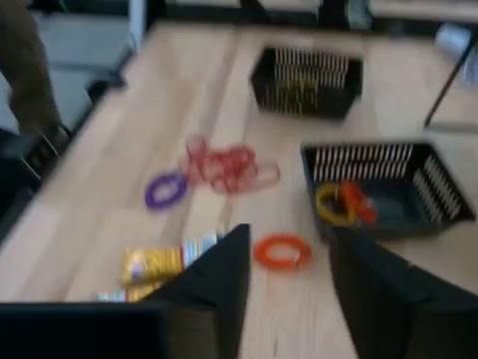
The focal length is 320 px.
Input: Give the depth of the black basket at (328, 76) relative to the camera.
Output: 51.2 centimeters.
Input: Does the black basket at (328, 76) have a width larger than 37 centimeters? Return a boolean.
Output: False
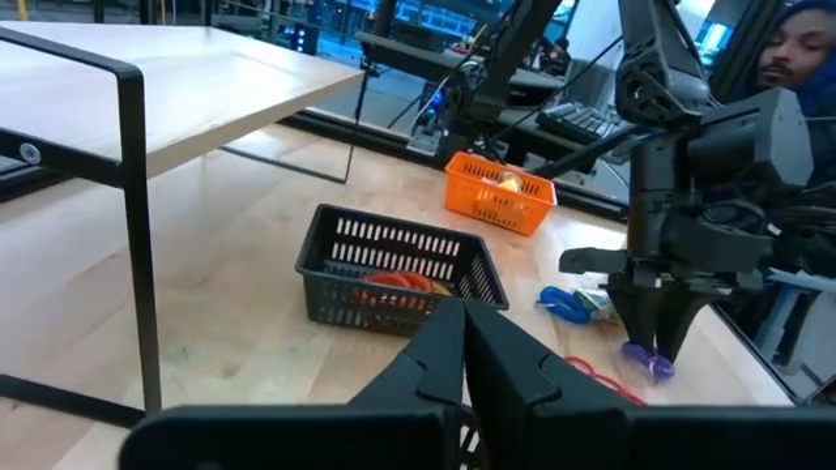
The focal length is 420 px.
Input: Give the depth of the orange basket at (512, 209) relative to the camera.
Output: 56.9 centimeters.
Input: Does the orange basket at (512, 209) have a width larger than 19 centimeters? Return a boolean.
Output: False
